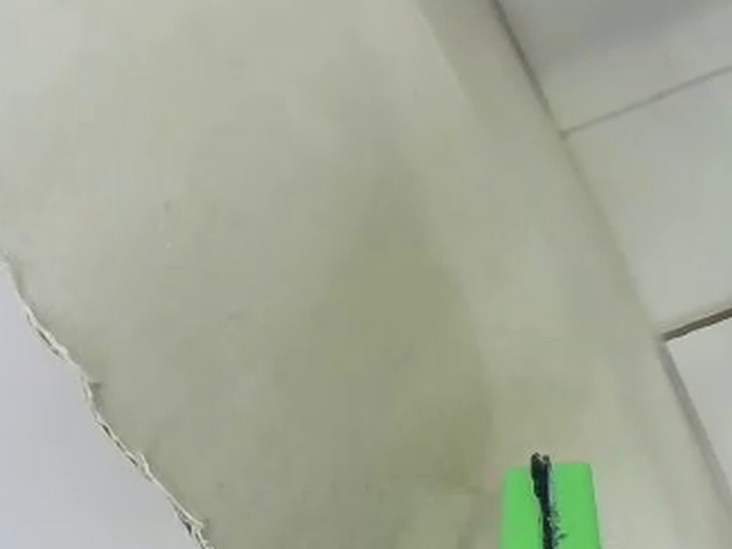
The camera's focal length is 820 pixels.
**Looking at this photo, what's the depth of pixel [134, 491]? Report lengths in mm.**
I'd say 457 mm.

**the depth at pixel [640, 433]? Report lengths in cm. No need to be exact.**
Around 25 cm.

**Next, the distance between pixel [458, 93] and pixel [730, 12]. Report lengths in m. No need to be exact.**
About 0.13 m apart.

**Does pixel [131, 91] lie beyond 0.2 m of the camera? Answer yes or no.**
No.

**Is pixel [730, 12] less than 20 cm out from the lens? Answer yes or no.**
No.

